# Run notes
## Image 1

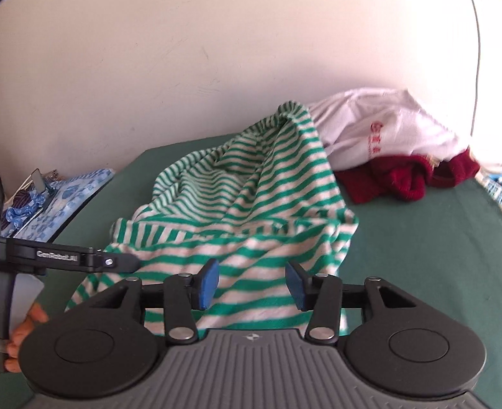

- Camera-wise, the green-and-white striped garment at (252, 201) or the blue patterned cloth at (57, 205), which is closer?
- the green-and-white striped garment
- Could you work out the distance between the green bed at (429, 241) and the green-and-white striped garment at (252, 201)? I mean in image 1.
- 226 mm
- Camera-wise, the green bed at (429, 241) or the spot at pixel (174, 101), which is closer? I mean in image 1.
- the green bed at (429, 241)
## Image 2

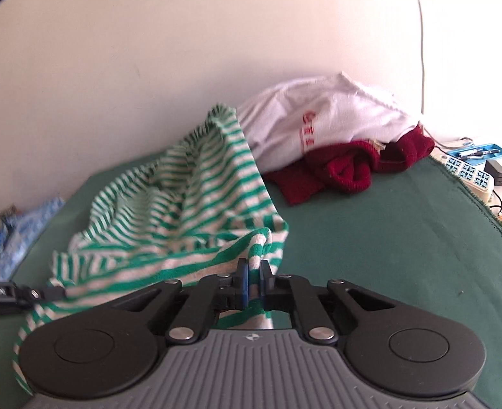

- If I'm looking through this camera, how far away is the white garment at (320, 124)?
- 273 mm
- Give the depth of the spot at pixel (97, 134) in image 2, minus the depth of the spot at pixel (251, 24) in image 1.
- 103 mm
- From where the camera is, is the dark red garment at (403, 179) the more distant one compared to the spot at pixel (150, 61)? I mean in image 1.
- nope
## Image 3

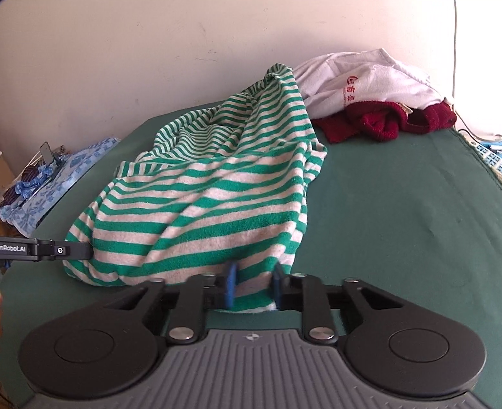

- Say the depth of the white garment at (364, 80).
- 295 mm
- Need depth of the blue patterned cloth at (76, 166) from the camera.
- 601 mm
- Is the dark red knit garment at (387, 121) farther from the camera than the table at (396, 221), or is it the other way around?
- the dark red knit garment
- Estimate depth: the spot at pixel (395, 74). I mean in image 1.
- 436 mm
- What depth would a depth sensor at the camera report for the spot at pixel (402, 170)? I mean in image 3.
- 229 mm
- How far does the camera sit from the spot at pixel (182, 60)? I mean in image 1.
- 510 mm
